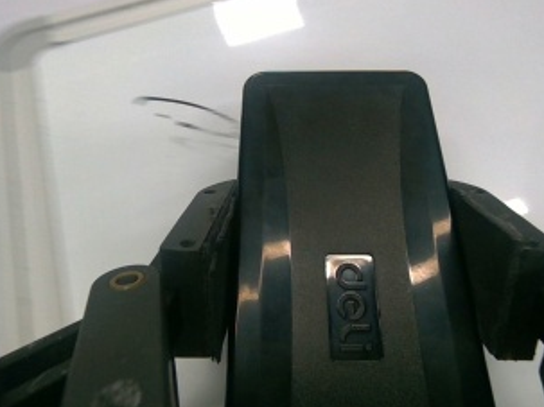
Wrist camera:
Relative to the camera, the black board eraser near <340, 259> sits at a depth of 8 centimetres.
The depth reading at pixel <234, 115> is 14 centimetres.
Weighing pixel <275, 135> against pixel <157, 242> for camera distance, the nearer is pixel <275, 135>.
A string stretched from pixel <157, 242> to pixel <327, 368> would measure 7 centimetres.
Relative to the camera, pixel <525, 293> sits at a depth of 7 centimetres.
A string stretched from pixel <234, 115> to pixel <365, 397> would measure 10 centimetres.
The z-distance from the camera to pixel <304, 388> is 7 centimetres.
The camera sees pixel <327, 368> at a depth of 7 centimetres.
